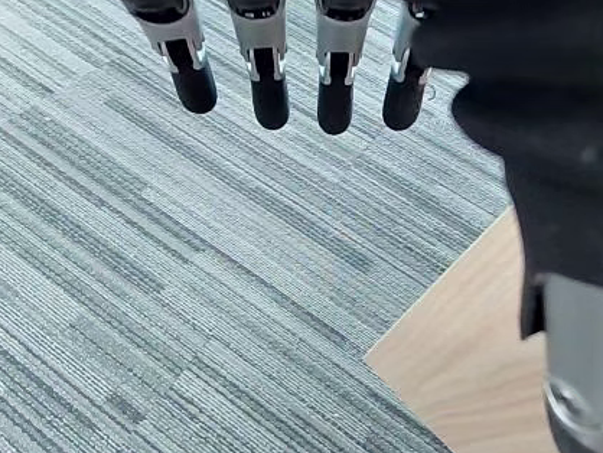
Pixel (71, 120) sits 0.71 metres from the camera.
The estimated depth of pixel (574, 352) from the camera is 0.06 metres.
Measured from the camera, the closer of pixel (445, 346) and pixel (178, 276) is pixel (445, 346).
